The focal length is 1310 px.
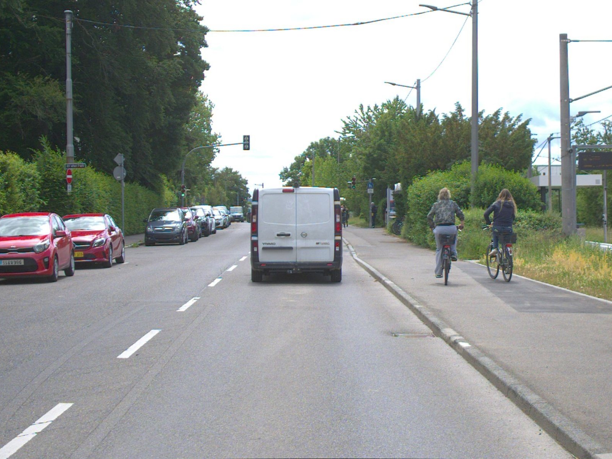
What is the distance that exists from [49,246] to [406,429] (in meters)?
19.4

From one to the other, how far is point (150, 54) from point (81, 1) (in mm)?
7589

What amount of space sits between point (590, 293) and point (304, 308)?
5.40 m

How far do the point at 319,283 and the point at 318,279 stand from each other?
1531mm

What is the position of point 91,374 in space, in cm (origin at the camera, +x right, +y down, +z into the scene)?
(-201, 135, 1229)

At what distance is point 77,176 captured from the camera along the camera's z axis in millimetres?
50872

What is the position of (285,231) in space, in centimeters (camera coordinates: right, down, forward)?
(-40, 4, 2541)

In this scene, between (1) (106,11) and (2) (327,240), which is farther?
(1) (106,11)

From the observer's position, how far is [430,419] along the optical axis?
386 inches

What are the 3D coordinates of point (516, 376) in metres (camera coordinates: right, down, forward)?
(1.87, 1.30, 11.60)

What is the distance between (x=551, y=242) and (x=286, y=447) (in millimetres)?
29557

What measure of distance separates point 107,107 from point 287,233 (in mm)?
43254

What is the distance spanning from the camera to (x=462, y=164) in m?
55.8

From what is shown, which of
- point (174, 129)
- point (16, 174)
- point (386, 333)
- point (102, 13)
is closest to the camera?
point (386, 333)

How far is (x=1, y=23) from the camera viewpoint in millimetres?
61537

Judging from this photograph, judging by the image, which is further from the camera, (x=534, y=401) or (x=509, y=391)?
(x=509, y=391)

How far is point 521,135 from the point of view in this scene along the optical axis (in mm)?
57664

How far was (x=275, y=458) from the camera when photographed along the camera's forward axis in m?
8.28

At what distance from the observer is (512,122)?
5821 cm

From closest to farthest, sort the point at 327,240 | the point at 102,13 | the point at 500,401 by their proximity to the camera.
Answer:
the point at 500,401
the point at 327,240
the point at 102,13

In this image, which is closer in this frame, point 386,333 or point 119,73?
point 386,333

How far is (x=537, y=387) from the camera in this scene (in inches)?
427

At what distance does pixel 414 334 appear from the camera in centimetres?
1642
